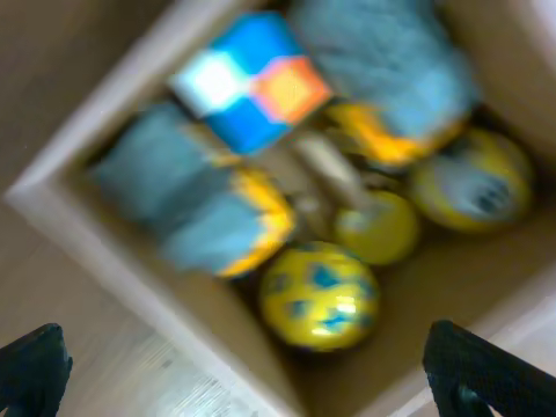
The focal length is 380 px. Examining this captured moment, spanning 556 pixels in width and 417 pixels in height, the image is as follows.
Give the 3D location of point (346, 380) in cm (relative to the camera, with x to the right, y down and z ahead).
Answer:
(3.7, 9.4, 20.8)

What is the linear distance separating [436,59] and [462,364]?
0.13 m

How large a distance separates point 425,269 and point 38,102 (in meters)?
0.26

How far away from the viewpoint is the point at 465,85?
0.565 feet

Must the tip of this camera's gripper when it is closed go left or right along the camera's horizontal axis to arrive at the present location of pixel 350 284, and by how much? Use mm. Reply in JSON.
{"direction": "right", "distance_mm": 46}

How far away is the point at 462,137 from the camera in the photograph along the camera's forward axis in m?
0.21

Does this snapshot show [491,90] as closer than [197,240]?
No

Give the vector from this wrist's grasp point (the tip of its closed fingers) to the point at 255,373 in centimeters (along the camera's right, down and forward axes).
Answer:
(-0.3, 4.5, 8.5)

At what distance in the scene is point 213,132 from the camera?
18.7 cm

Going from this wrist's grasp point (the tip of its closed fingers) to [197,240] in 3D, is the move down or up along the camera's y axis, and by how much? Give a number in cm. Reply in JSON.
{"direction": "up", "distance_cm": 1.9}

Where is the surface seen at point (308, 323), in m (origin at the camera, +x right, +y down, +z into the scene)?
(0.016, 0.061, 0.201)

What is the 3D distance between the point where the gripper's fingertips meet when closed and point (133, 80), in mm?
101

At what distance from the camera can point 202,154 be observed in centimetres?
17.3

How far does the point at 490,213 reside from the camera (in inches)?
8.05

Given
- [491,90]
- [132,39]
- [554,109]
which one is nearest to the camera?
[554,109]

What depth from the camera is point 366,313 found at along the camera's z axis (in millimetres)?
207

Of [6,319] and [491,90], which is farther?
[6,319]

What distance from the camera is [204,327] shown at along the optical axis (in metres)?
0.17

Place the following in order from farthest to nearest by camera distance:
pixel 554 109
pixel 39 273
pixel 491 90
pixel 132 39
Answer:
pixel 39 273 → pixel 132 39 → pixel 491 90 → pixel 554 109

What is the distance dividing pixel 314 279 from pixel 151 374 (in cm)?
16.4

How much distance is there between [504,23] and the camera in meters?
0.15

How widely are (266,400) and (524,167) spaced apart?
176 mm

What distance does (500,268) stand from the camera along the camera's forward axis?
0.647 ft

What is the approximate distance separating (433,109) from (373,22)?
0.05 metres

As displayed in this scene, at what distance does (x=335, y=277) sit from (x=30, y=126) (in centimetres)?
20.7

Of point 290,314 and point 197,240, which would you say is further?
point 290,314

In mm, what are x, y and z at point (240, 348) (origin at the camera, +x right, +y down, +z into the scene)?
(-19, 70, 186)
